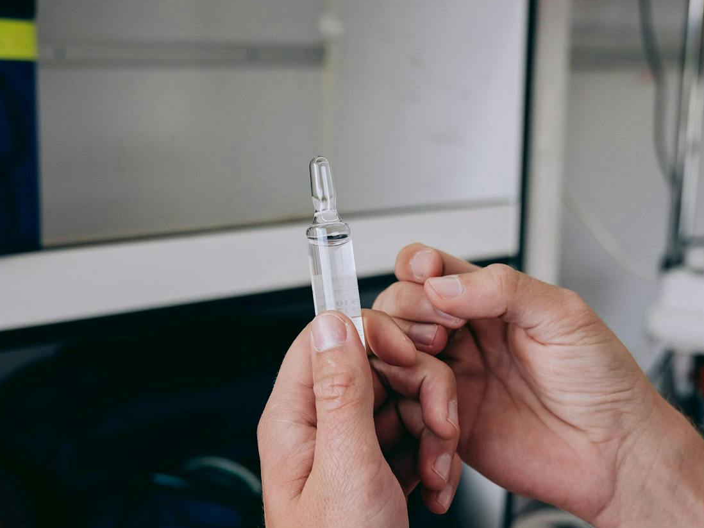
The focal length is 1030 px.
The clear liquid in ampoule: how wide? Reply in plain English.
Somewhere near 0.017 metres.

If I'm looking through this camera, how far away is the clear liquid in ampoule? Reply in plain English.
Maybe 0.402 metres.

